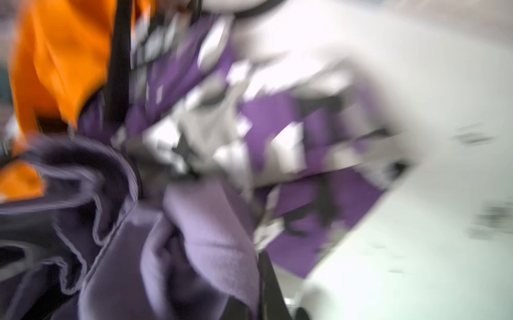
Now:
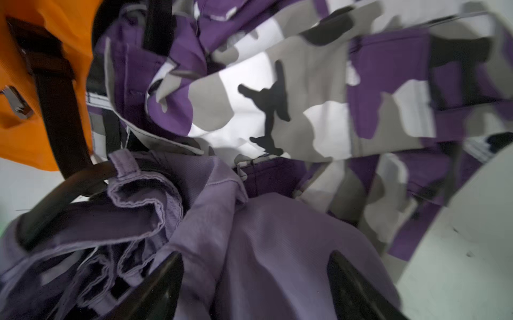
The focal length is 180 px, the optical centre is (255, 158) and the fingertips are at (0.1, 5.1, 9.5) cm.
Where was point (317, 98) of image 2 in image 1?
[220, 142]
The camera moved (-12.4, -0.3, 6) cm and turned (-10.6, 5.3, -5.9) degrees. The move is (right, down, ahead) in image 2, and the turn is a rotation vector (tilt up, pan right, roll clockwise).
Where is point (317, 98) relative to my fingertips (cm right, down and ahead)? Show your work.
In image 1: (220, 142)
Lens distortion: small
With the camera's turn undone = (220, 142) rotated by (10.6, -5.3, 5.9) degrees = (204, 102)
Shift in x = 204 - 317 = -113 px
Pixels from centre = 204 - 255 = -51 px
Depth = (focal length * move right - pixels from centre * move ahead) / shift = (180 * (-12.4) - (-51) * 6) / (-113) = (-2232 - (-306)) / (-113) = -1926 / (-113) = 17.0 cm
Right of the camera: about 5.9 cm
Down from the camera: about -5.3 cm
Offset = (right, down, depth) - fingertips = (5.9, -5.3, 17.0) - (0.1, 5.1, 9.5) = (5.8, -10.4, 7.5) cm
Would the fingertips close on that exact spot? no
